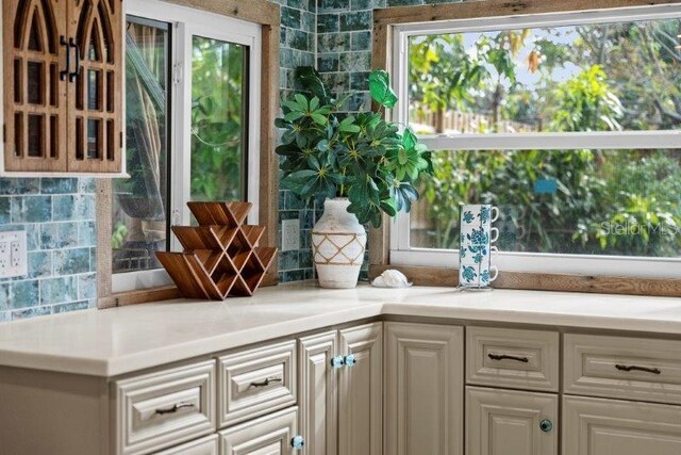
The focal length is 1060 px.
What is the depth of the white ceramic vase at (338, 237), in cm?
409.8
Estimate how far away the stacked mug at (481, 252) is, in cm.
402.0
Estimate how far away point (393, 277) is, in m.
4.121
